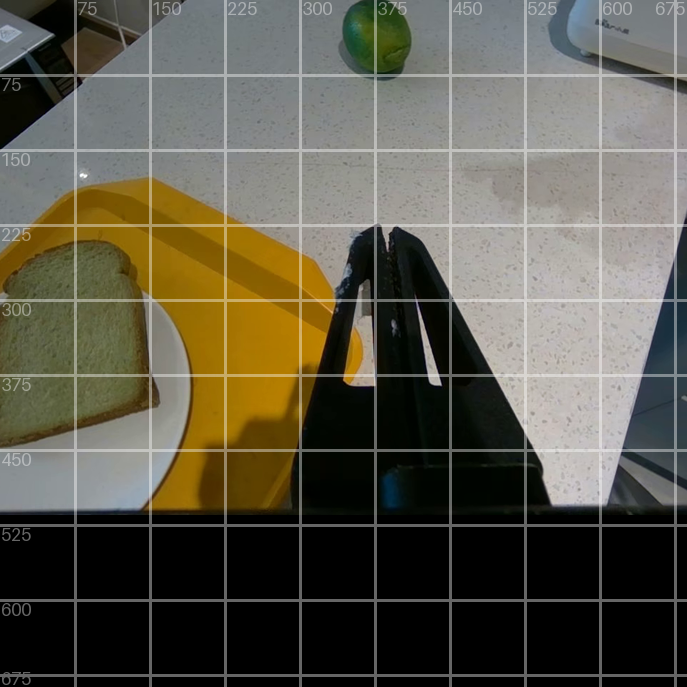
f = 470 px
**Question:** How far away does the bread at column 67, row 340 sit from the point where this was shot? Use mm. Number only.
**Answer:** 326

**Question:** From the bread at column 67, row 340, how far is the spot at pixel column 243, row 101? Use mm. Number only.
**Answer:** 291

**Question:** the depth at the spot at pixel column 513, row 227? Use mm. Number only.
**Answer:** 405

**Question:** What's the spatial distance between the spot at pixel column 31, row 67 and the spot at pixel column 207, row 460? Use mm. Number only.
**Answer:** 1646

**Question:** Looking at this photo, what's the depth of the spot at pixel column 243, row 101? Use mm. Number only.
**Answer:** 488

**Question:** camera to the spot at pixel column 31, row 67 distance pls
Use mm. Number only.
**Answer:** 1462

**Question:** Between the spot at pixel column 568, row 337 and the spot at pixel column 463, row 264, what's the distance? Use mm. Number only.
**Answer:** 98

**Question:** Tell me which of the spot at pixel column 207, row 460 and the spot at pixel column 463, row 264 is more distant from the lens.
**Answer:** spot at pixel column 463, row 264

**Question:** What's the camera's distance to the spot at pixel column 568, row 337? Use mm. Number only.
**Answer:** 353

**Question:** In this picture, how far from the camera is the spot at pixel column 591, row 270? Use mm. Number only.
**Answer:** 382

